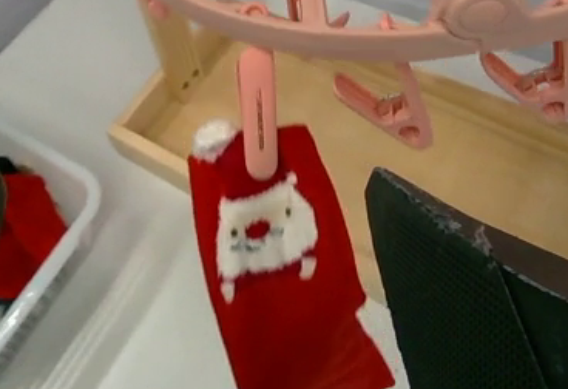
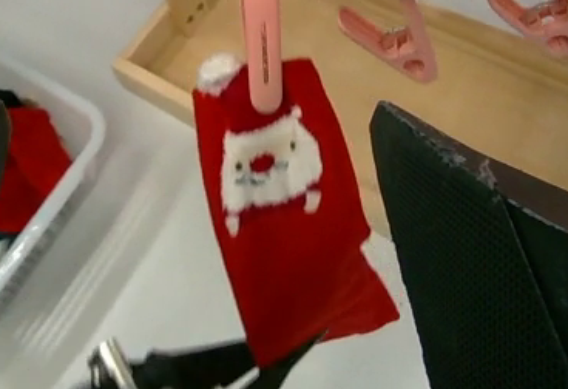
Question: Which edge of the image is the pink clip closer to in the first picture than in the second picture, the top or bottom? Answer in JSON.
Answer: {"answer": "bottom"}

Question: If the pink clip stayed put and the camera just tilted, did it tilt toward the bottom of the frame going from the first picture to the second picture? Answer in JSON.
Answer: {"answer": "yes"}

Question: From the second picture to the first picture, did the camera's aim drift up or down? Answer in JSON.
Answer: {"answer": "up"}

